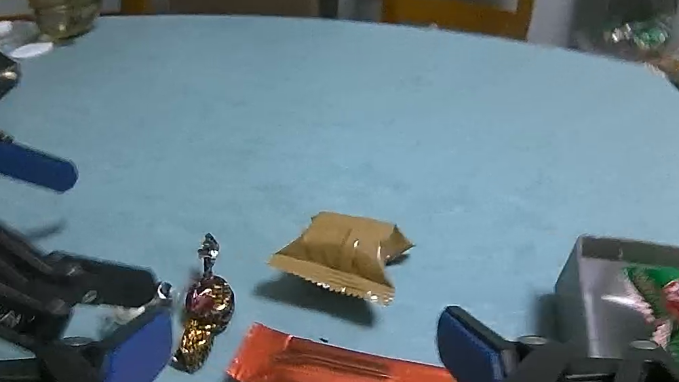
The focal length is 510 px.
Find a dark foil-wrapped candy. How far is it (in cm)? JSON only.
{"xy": [206, 312], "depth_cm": 23.9}
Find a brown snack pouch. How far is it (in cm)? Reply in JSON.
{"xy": [342, 258], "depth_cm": 25.3}
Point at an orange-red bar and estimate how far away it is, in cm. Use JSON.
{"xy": [352, 373], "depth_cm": 21.4}
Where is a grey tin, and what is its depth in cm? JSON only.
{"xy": [596, 292], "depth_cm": 21.5}
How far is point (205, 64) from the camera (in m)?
0.55
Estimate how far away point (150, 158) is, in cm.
38.4
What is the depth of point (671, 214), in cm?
32.0
